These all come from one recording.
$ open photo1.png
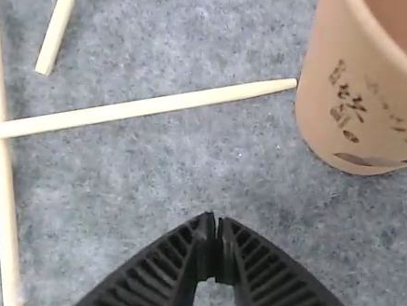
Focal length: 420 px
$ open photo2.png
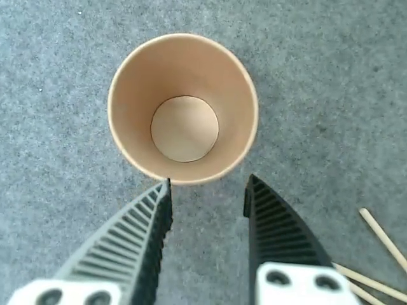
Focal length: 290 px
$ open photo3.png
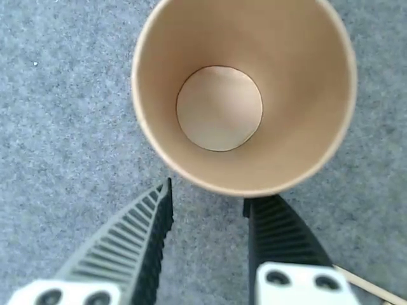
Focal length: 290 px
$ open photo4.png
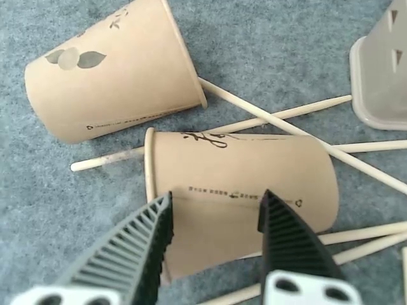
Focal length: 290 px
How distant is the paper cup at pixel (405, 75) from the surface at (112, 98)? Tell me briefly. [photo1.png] The distance is about 12.0 centimeters.
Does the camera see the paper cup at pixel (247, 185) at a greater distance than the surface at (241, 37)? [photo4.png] Nope
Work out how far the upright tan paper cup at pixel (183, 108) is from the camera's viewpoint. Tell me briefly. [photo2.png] It's about 22.4 centimeters away.
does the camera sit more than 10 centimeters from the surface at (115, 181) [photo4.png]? Yep
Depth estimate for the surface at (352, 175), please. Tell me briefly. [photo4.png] Close to 18.1 centimeters.
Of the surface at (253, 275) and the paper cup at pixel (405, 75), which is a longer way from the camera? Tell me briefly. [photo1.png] The surface at (253, 275) sits farther back.
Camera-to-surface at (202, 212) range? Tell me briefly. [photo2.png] It's roughly 22.3 centimeters from the lens.
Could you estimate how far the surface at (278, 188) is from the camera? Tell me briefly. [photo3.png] The surface at (278, 188) sits about 9.7 centimeters away.
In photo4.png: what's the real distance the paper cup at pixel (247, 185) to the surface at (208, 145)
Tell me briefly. That's roughly 2.7 centimeters.
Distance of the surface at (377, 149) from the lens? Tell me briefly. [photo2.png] It's about 23.3 centimeters away.
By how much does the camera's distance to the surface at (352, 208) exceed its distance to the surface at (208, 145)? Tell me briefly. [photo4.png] Around 3.2 centimeters deeper.
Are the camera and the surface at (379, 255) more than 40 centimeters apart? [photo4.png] Nope
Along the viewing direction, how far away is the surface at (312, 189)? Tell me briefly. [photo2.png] The depth is 22.8 centimeters.
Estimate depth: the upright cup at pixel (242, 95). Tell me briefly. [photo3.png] 17.6 centimeters.
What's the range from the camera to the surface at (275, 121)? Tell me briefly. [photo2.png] About 23.0 centimeters from the camera.
